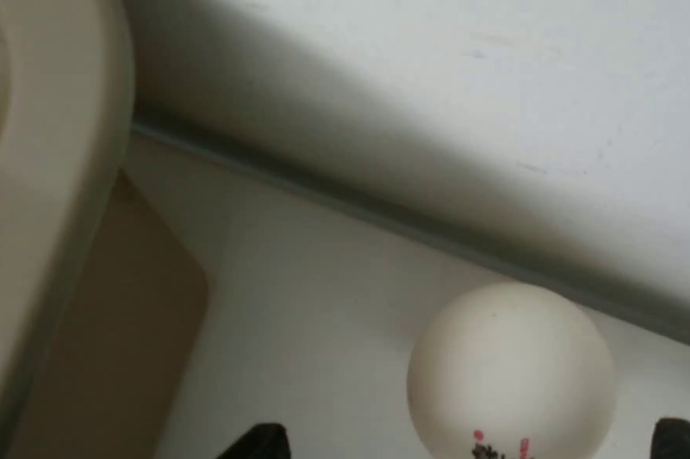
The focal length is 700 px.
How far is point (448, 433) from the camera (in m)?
0.120
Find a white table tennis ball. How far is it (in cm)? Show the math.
Location: (510, 367)
Edges: (414, 427), (607, 347)
Span in the image = √((607 − 414)² + (427 − 347)²) = 209 px
True span ≈ 3.8 cm
Depth = focal length × true span / span in the image = 700 × 3.8 / 209 = 12.7 cm
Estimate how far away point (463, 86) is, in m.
0.086
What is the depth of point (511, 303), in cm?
12.3
